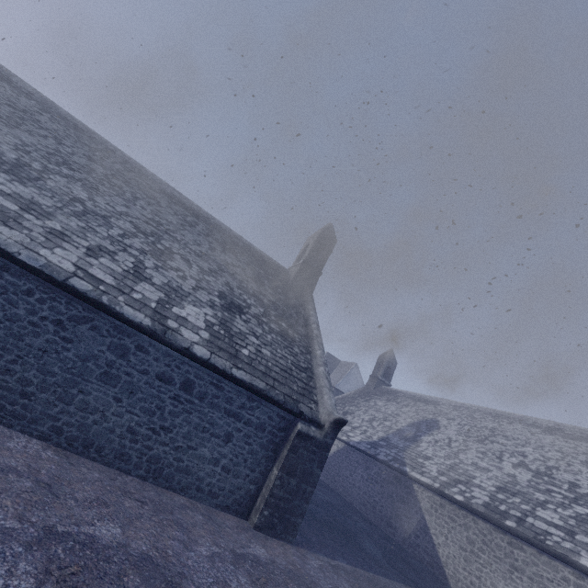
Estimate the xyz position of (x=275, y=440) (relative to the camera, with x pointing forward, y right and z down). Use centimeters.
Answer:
(797, -51, 397)

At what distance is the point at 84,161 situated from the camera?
1059 cm

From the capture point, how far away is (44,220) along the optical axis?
7246 mm

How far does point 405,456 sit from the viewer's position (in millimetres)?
16547

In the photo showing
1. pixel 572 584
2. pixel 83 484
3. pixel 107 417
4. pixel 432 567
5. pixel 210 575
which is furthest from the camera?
pixel 432 567

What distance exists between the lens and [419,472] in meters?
14.9

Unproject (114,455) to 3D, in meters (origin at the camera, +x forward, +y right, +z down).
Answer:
(6.42, -3.92, 3.52)

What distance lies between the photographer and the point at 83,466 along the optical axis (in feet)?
19.2

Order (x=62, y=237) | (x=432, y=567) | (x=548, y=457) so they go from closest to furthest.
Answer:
(x=62, y=237) < (x=432, y=567) < (x=548, y=457)

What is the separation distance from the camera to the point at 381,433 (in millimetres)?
19797

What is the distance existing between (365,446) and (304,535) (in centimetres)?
1126

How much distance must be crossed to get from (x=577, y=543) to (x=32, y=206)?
1895cm

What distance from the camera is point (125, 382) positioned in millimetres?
6691

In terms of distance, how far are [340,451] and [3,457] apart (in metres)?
18.8

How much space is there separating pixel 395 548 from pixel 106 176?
1878 centimetres

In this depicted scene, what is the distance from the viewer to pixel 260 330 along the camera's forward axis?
9922 millimetres

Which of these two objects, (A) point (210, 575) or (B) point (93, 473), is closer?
(A) point (210, 575)

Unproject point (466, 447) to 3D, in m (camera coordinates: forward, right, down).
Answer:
(16.08, 9.42, 8.42)

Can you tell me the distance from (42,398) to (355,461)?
57.1ft

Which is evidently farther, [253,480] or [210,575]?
[253,480]

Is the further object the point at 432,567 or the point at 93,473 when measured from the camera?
the point at 432,567

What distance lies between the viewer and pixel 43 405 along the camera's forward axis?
6.03m

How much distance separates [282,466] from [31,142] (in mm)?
12294
